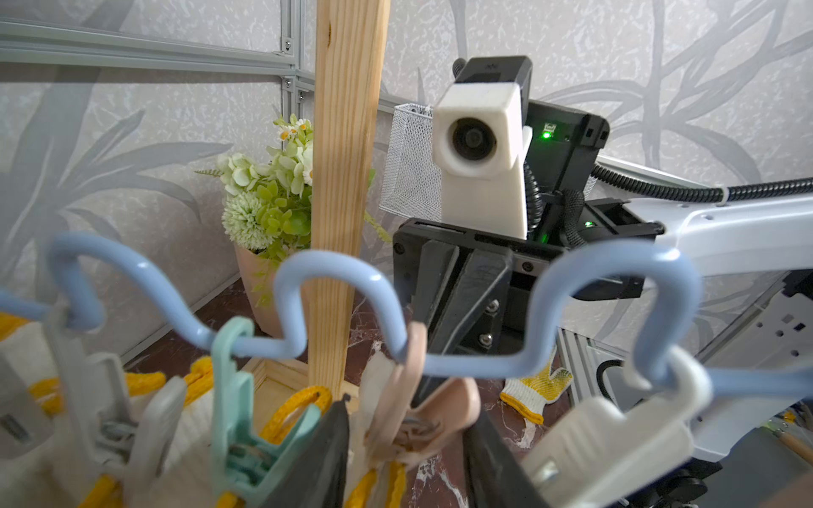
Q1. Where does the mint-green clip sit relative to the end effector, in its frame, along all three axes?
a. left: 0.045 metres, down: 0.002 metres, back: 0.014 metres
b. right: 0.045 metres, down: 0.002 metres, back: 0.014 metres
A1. a. left: 0.045 metres, down: 0.002 metres, back: 0.014 metres

